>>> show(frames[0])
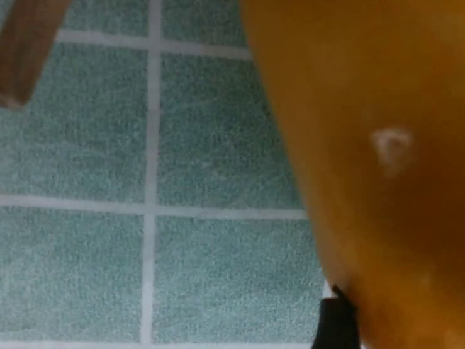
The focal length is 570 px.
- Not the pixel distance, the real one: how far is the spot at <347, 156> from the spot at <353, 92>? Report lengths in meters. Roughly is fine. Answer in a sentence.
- The straight-line distance between the spot at <347, 156> and the spot at <353, 92> is 0.01 metres.
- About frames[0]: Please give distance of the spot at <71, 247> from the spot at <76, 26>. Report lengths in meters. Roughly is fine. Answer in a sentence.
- A string stretched from the spot at <71, 247> to the spot at <76, 26> would measure 0.06 metres.
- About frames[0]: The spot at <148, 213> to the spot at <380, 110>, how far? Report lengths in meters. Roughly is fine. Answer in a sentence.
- The distance of the spot at <148, 213> from the spot at <380, 110> is about 0.07 metres.
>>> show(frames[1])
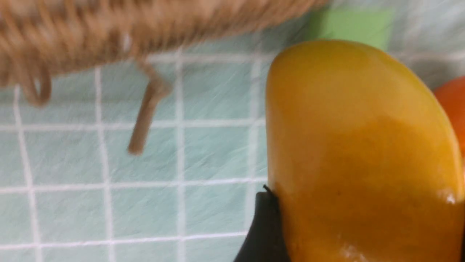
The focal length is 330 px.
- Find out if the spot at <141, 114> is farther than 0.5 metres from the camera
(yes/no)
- No
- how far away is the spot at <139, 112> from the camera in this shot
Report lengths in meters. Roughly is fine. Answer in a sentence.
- Looking through the camera, the spot at <139, 112> is about 0.21 metres away.
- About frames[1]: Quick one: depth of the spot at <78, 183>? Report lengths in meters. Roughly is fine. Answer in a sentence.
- The depth of the spot at <78, 183> is 0.22 metres.
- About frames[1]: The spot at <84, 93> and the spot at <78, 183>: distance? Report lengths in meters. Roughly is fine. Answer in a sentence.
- Measured in 3D, the distance from the spot at <84, 93> to the spot at <78, 183> is 0.06 metres.
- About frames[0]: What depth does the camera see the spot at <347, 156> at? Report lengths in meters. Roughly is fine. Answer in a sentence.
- The camera is separated from the spot at <347, 156> by 0.10 metres.
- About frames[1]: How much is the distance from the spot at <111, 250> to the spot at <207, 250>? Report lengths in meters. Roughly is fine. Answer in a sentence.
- Measured in 3D, the distance from the spot at <111, 250> to the spot at <207, 250> is 0.07 metres.
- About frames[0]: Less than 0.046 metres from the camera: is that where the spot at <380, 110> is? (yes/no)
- No
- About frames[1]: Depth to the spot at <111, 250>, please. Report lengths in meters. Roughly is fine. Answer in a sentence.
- The distance between the lens and the spot at <111, 250> is 0.23 metres.
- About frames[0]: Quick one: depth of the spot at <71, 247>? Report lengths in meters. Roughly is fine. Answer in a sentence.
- Seen from the camera, the spot at <71, 247> lies at a depth of 0.15 metres.
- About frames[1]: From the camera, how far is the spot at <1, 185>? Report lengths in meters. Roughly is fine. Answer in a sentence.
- The distance from the camera to the spot at <1, 185> comes out to 0.22 metres.
